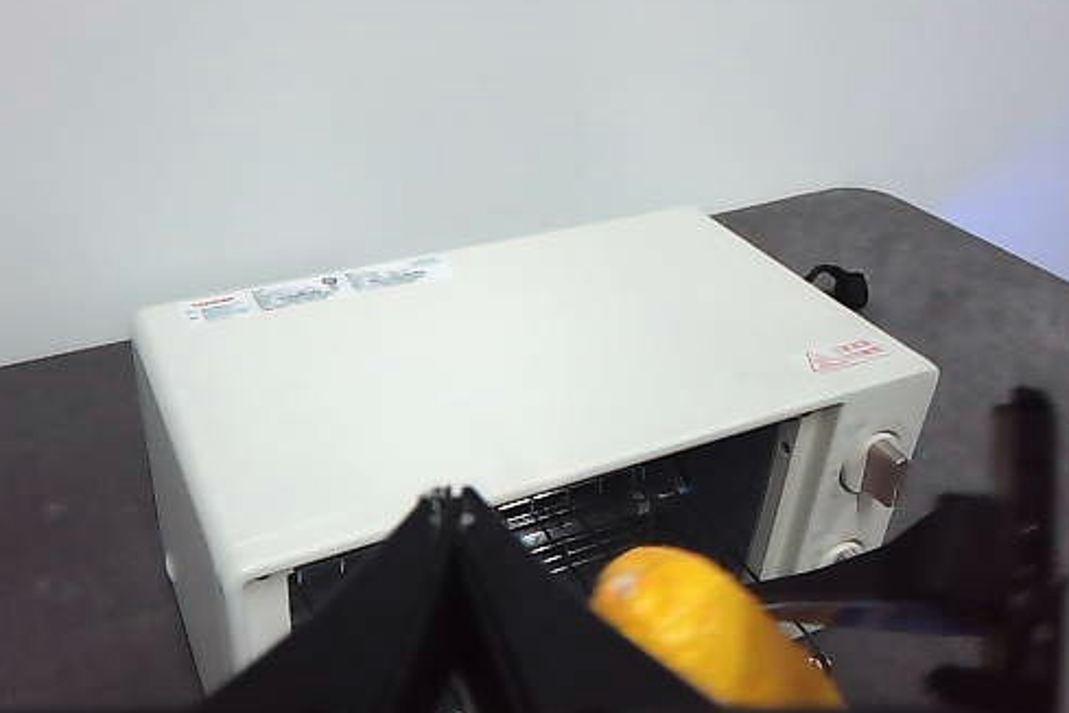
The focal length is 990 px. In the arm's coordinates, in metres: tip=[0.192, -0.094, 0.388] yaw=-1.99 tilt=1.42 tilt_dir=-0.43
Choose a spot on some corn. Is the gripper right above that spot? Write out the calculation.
Corn: pixel (709, 626)
Spot straight below the gripper: below the image
Error right in the image ≈ 0.073 m
Error up in the image ≈ 0.102 m
Image right, in the arm's axes = (cos(yaw), sin(yaw)) = (cos(-1.99), sin(-1.99)) = (-0.407, -0.913)
Image up, in the arm's axes = (-sin(yaw), cos(yaw)) = (0.913, -0.407)
Move = error right × image right + error up × image up = 0.073 × (-0.407, -0.913) + 0.102 × (0.913, -0.407) = (0.063, -0.108) m
Goal = tip + move = (0.192, -0.094) + (0.063, -0.108) = (0.255, -0.202) m
Length of the move = √(0.063² + (-0.108)²) = 0.125 m
Lined up (within 0.02 m)? 0.125 ≥ 0.02, so no
